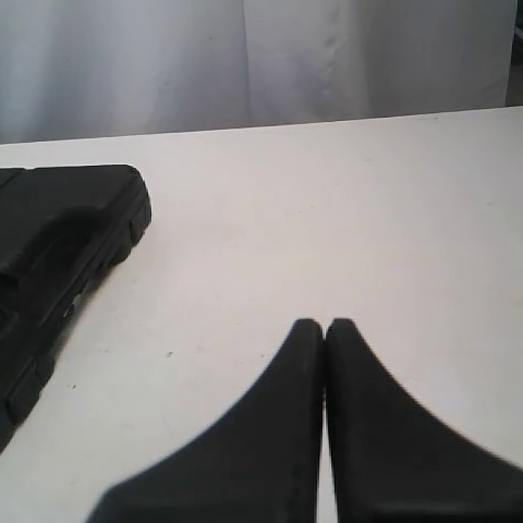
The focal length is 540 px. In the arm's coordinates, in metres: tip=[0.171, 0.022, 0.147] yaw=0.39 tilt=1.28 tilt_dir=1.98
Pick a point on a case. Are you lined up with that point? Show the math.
Case: pixel (35, 271)
Spot straight below the gripper: below the picture
Error right in the picture ≈ -0.206 m
Error up in the picture ≈ 0.216 m
Picture right, in the arm's axes = (cos(yaw), sin(yaw)) = (cos(0.39), sin(0.39)) = (0.925, 0.380)
Picture up, in the arm's axes = (-sin(yaw), cos(yaw)) = (-0.380, 0.925)
Move = error right × picture right + error up × picture up = -0.206 × (0.925, 0.380) + 0.216 × (-0.380, 0.925) = (-0.273, 0.122) m
New position = tip + move = (0.171, 0.022) + (-0.273, 0.122) = (-0.102, 0.144) m
Length of the move = √((-0.273)² + 0.122²) = 0.299 m
Lined up (within 0.02 m)? 0.299 ≥ 0.02, so no
